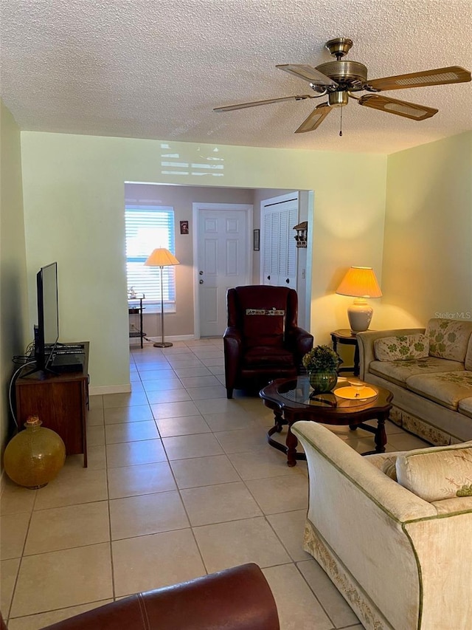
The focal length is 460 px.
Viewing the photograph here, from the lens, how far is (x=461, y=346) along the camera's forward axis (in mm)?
3889

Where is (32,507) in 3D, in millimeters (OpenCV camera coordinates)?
(-1153, 1084, 2629)

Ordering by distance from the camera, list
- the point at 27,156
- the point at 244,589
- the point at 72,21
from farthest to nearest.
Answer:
1. the point at 27,156
2. the point at 72,21
3. the point at 244,589

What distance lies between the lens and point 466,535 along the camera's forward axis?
146 centimetres

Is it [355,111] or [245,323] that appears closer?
[355,111]

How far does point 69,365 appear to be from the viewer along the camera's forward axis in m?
3.12

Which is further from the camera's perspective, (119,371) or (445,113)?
(119,371)

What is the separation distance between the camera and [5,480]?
113 inches

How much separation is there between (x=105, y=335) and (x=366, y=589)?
3410 mm

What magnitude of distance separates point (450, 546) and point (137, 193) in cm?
625

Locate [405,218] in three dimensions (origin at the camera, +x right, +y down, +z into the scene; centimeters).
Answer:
(180, -102, 493)

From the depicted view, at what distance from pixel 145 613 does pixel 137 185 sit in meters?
6.33

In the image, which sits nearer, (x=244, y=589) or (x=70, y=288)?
(x=244, y=589)

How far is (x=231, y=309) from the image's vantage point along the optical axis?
4.77 m

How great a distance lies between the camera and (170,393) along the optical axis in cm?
468

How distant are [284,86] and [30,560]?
293 centimetres

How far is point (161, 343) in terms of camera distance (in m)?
7.07

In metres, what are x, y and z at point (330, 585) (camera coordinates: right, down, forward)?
(0.41, 1.18, 2.03)

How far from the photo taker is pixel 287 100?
7.81ft

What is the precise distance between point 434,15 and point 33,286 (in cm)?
364

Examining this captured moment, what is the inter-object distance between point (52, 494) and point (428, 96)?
11.3 ft

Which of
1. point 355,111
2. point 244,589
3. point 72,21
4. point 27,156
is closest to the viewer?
point 244,589

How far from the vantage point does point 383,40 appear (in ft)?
7.41
